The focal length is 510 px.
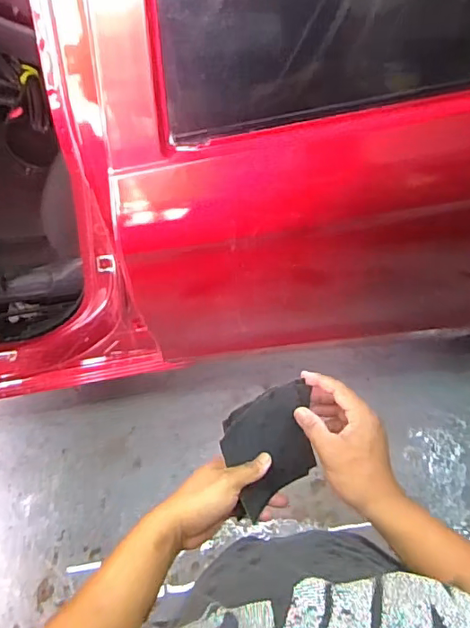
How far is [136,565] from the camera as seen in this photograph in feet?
1.64

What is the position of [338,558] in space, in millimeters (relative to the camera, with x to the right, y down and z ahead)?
(91, 215, 454)

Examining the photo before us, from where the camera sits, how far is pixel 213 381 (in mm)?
1718

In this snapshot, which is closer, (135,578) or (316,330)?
(135,578)

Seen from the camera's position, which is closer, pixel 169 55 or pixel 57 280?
pixel 169 55

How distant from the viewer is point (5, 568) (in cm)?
149.9

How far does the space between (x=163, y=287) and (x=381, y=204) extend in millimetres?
784

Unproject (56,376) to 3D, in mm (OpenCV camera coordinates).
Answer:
(-495, 175, 1431)

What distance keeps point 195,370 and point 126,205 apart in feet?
1.91

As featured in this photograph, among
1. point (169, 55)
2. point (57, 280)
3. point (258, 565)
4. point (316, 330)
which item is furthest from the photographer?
point (316, 330)

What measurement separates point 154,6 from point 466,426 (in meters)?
1.39

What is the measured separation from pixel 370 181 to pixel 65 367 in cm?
113.8

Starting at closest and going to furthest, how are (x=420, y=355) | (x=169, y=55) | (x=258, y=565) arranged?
(x=258, y=565) < (x=169, y=55) < (x=420, y=355)

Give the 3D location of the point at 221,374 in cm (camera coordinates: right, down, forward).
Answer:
(-4.3, 20.1, 172.1)

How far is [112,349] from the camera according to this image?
1333 millimetres

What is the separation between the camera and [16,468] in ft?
5.26

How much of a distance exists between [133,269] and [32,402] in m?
0.54

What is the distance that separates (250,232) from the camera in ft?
5.41

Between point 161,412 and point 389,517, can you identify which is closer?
point 389,517

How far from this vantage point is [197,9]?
621mm

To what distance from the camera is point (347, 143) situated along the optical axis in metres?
1.68

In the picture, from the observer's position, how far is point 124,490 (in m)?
1.56

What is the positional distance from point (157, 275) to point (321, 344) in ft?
1.89
